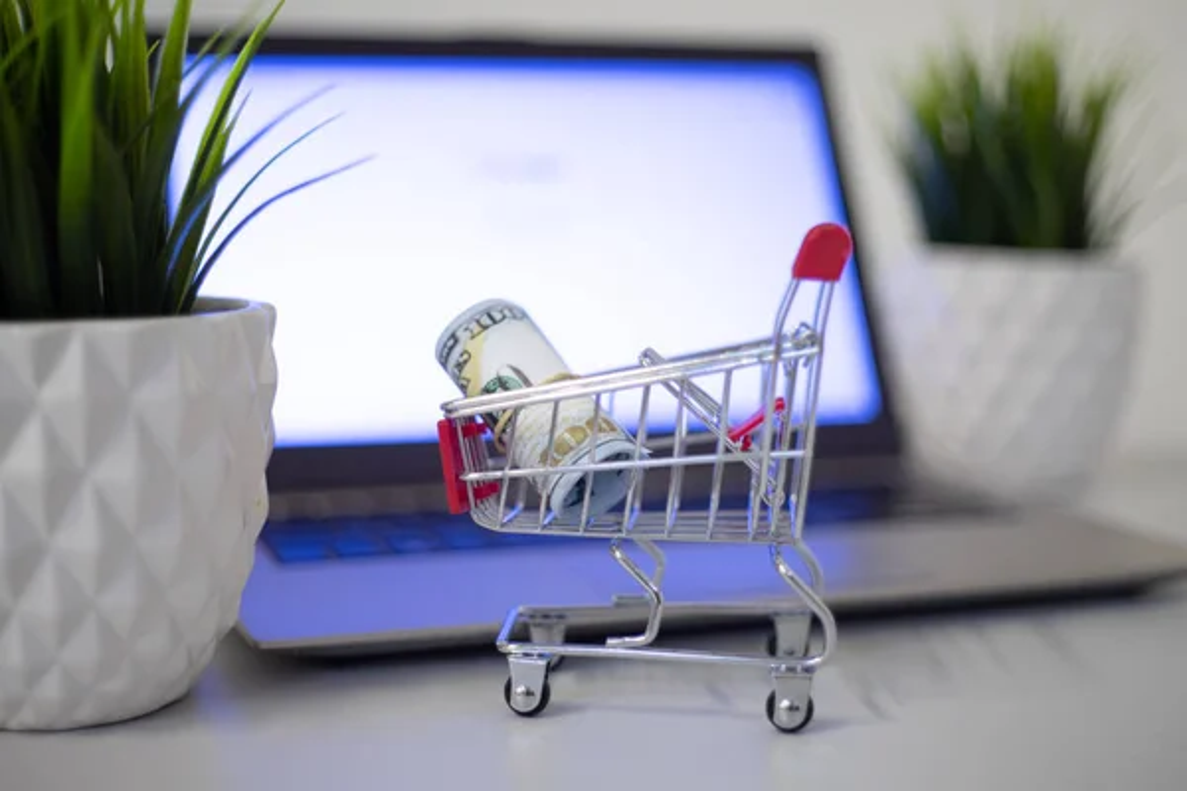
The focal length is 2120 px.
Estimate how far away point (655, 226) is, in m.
0.868
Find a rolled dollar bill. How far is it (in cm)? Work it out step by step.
Location: (525, 364)
Edge pixels: (463, 311), (612, 507)
Size in the image = sqrt((612 - 463)^2 + (507 - 311)^2) = 246 px
Real size ≈ 7.2 cm
Distance from the camera = focal length * real size / size in the image = 2120 * 7.2 / 246 = 62.0 cm
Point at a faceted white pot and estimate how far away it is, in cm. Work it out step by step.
Location: (1013, 364)
Edge pixels: (1000, 250), (1031, 501)
Size in the image = sqrt((1031 - 1000)^2 + (501 - 250)^2) = 253 px
Real size ≈ 10.5 cm
Distance from the camera = focal length * real size / size in the image = 2120 * 10.5 / 253 = 88.0 cm
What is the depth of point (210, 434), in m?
0.604
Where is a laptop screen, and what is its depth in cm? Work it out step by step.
Location: (523, 218)
Edge pixels: (173, 194), (837, 200)
Size in the image = sqrt((837 - 173)^2 + (200 - 194)^2) = 664 px
Real size ≈ 26.5 cm
Distance from the camera = focal length * real size / size in the image = 2120 * 26.5 / 664 = 84.6 cm
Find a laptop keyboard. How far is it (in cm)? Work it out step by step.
Location: (475, 536)
Edge pixels: (268, 542), (974, 507)
Size in the image = sqrt((974 - 268)^2 + (542 - 507)^2) = 707 px
Real size ≈ 25.8 cm
Distance from the camera = focal length * real size / size in the image = 2120 * 25.8 / 707 = 77.4 cm
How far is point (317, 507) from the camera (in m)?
0.791
